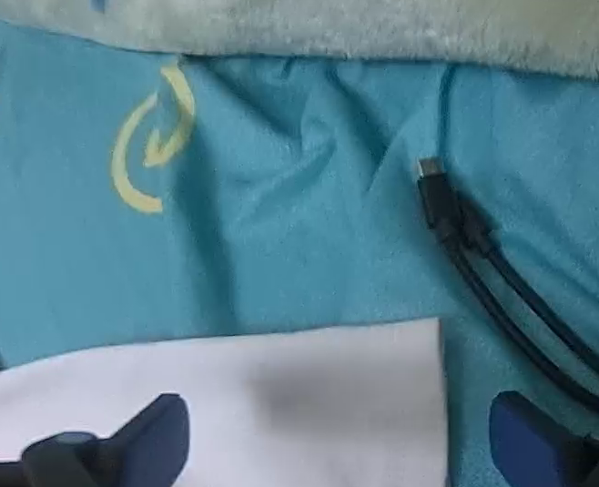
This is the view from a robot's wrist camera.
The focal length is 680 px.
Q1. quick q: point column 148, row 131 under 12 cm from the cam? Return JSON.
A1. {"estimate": false}

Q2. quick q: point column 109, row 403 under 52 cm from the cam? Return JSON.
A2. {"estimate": true}

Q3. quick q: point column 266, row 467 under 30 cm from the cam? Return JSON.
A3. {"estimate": true}

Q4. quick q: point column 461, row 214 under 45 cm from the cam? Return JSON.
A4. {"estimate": true}

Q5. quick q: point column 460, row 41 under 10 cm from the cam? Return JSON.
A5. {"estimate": false}

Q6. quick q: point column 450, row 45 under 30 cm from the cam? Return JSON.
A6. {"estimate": true}

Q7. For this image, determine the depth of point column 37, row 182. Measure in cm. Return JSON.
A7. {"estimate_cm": 32.6}

